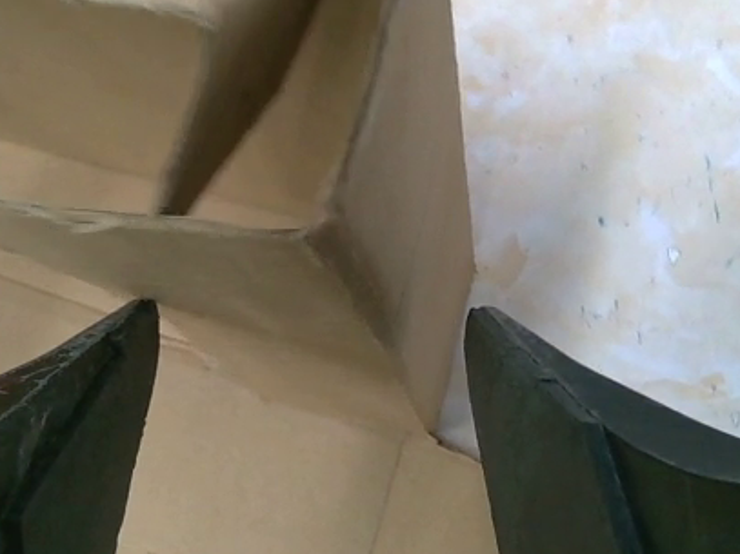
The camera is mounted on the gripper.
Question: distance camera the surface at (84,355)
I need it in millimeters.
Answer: 110 millimeters

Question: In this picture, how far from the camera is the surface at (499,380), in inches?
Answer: 5 inches

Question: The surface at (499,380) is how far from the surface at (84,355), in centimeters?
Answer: 7 centimeters

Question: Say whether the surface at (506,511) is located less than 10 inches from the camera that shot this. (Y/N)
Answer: Y

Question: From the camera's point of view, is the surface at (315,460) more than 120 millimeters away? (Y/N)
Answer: Y

